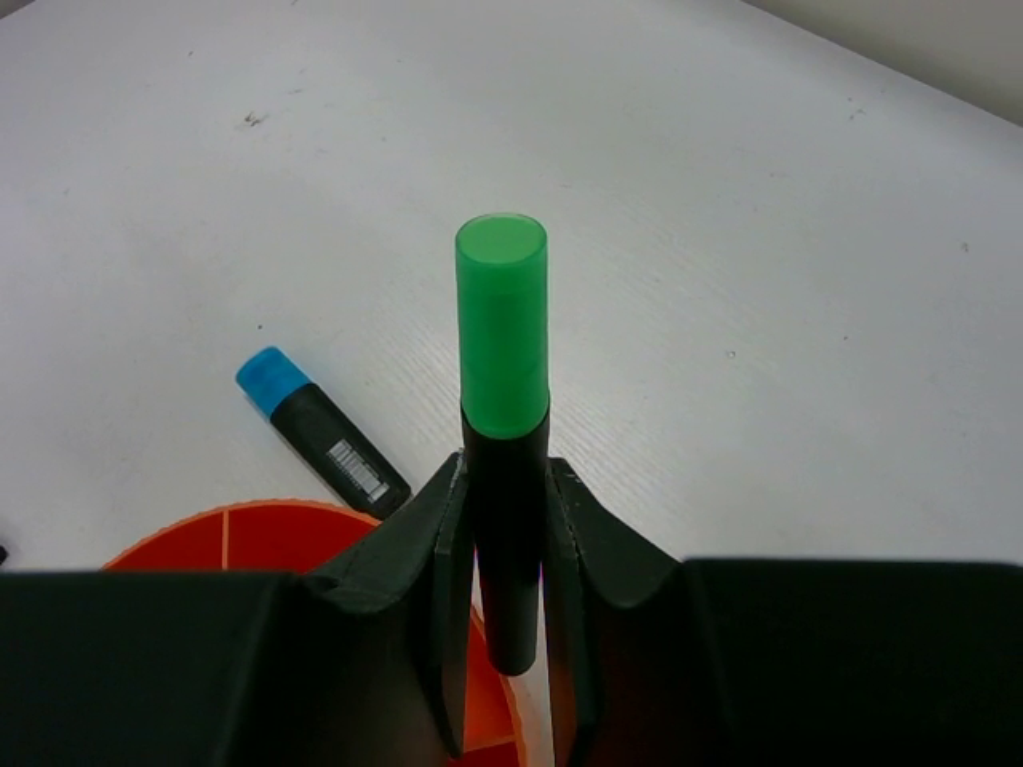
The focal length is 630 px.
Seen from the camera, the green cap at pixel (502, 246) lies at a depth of 93 millimeters.
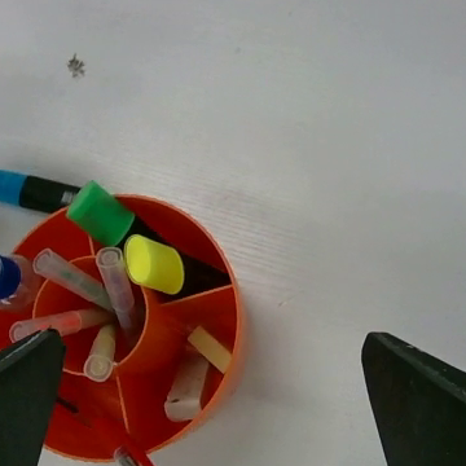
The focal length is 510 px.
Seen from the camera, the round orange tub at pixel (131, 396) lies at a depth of 269 millimeters.
